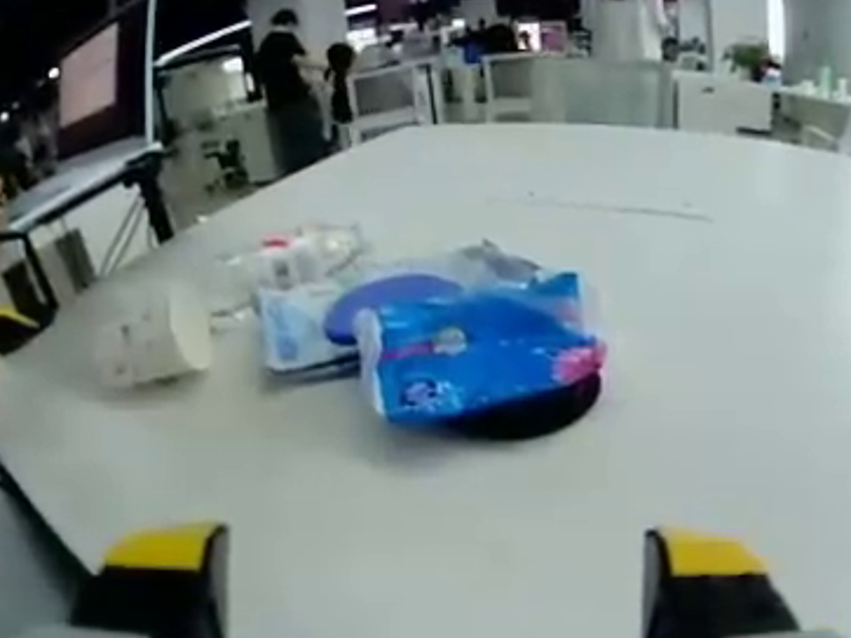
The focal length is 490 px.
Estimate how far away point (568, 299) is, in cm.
28.9
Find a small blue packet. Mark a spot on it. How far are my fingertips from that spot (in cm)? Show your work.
Where the fingertips would meet: pixel (467, 519), depth ≈ 12.8 cm
Small blue packet: pixel (439, 360), depth ≈ 27.1 cm
Forward = object depth − fingertip depth = 27.1 − 12.8 = 14.3 cm
Right of the fingertips ≈ -0.4 cm
Down from the fingertips ≈ -3.3 cm
Straight-line distance = √(forward² + right² + down²) = √(14.3² + (-0.4)² + (-3.3)²) = 14.7 cm
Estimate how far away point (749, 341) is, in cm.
29.8
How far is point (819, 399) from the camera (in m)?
0.234
